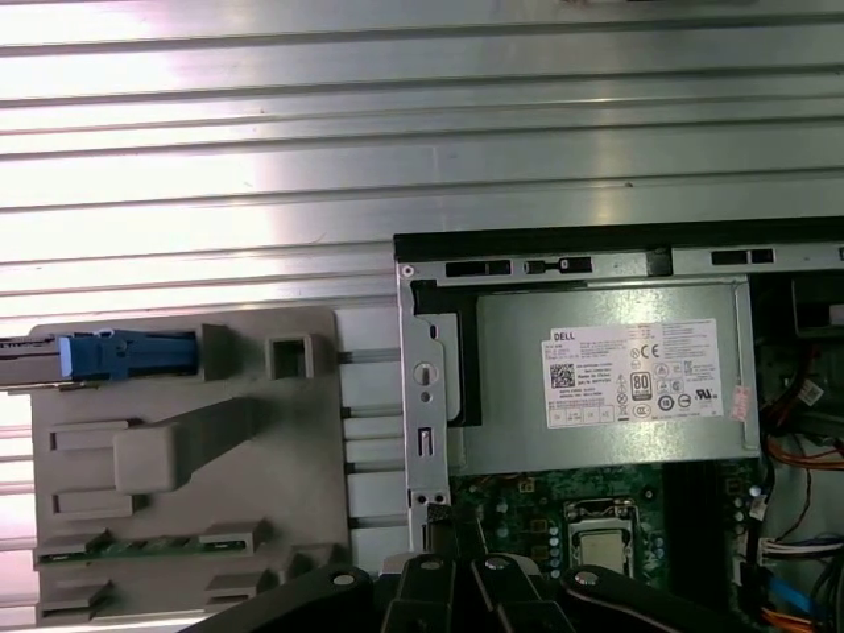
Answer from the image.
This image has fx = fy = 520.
<question>Teleop here, how wide is the white sticker at (x=640, y=372) so I can set the jaws?</question>
<answer>0.041 m</answer>
